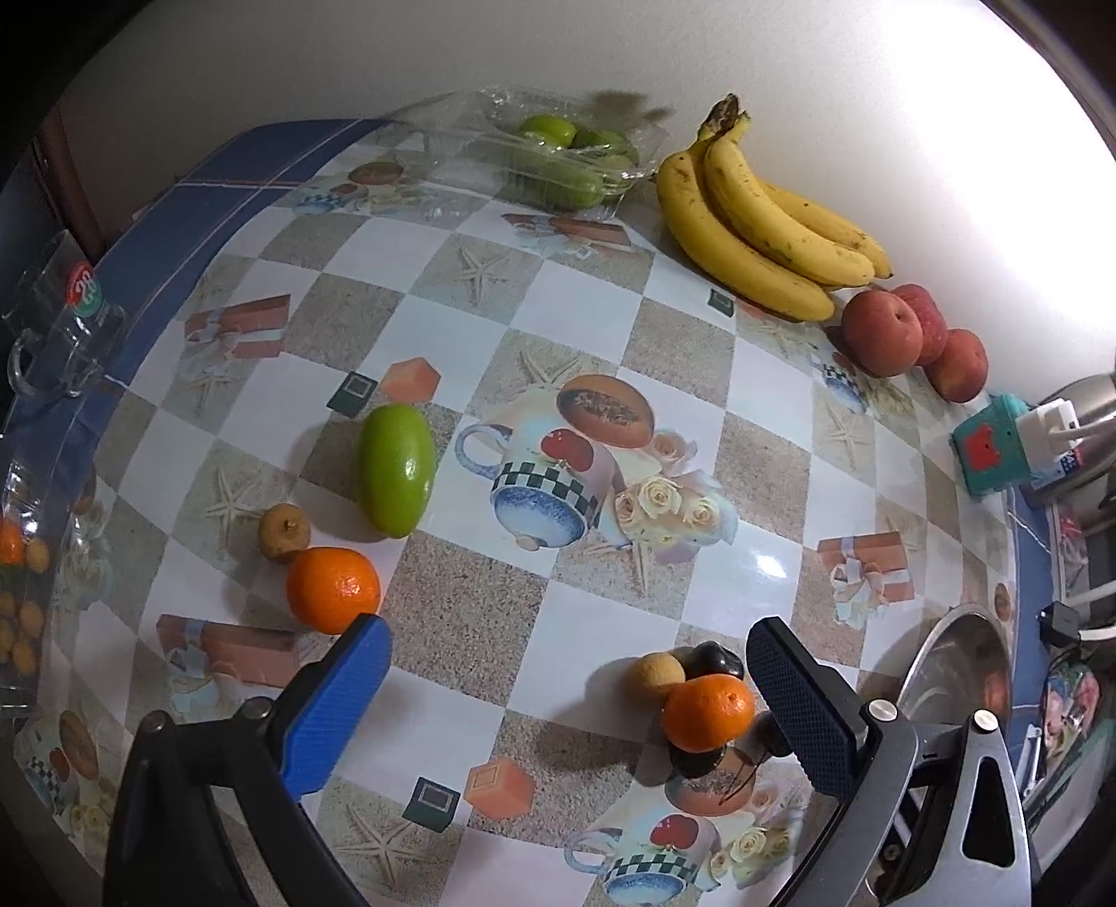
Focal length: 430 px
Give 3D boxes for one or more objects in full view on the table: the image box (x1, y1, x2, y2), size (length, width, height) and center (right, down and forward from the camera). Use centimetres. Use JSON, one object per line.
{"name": "green mango", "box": [356, 404, 437, 538], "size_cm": [5.0, 3.1, 3.2], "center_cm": [-6.7, 0.9, 17.3]}

